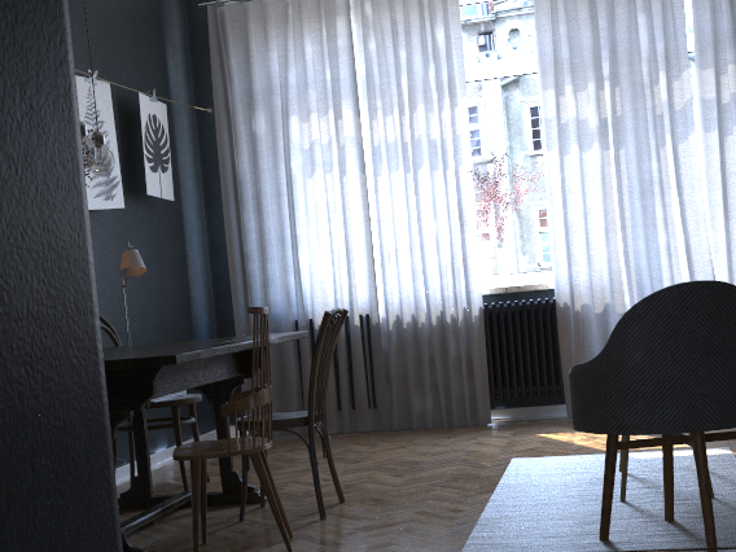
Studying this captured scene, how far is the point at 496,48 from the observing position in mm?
7419

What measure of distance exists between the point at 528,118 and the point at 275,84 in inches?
63.2

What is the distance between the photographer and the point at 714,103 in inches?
267

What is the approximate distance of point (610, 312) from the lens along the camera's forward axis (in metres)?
6.89

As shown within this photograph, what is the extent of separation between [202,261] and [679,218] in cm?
298

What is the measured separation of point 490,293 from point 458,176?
747 mm

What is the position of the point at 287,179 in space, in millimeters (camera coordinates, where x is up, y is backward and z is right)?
(604, -7289, -512)

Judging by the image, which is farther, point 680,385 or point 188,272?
point 188,272

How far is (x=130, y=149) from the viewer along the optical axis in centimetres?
651

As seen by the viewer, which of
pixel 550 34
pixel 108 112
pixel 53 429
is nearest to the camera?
pixel 53 429

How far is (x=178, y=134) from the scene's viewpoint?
728 centimetres

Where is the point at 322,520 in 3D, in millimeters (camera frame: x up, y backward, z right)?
(-950, -4411, -179)

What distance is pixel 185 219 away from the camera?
286 inches

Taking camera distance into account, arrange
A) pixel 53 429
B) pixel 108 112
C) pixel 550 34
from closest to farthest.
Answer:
pixel 53 429 → pixel 108 112 → pixel 550 34

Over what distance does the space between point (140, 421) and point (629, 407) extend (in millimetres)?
2369

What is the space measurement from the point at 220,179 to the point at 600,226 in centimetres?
238

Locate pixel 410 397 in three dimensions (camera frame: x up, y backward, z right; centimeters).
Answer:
(-75, -709, 26)

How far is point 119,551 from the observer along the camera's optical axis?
1.76m

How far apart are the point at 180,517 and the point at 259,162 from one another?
125 inches

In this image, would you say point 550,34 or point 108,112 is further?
point 550,34

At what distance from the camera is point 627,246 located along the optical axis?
22.4 ft

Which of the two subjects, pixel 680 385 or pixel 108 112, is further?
pixel 108 112

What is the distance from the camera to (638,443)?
3691mm
